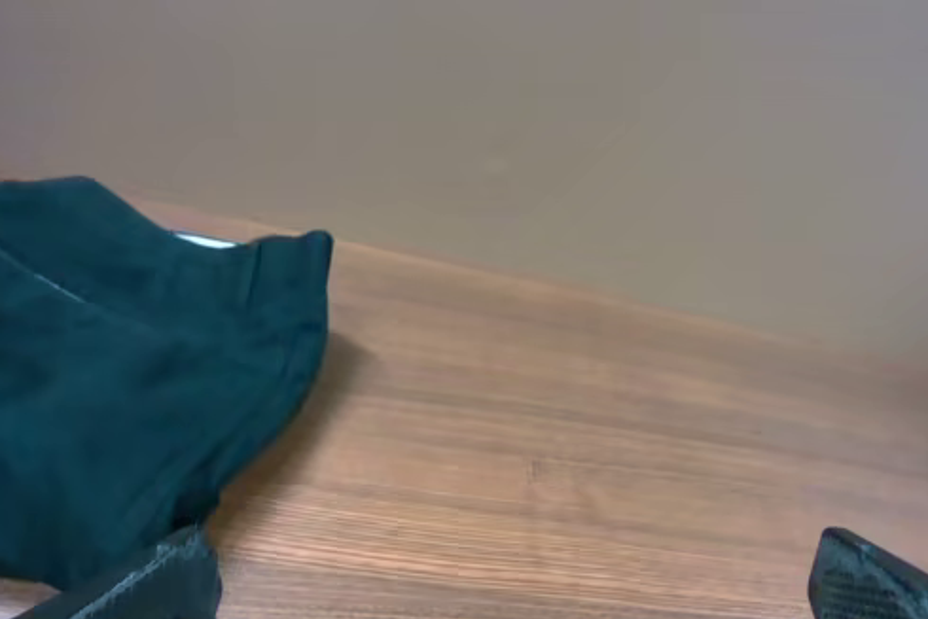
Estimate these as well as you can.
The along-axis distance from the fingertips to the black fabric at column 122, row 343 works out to 219 mm.
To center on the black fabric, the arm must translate left.
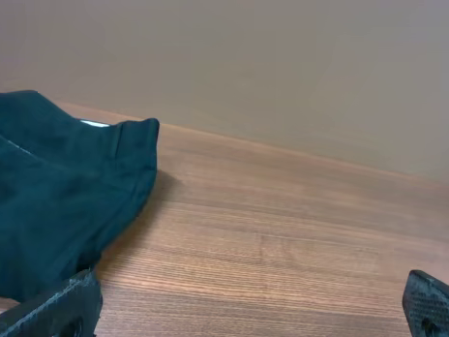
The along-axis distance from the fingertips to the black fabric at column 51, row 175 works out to 219 mm.
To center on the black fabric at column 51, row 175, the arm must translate left.
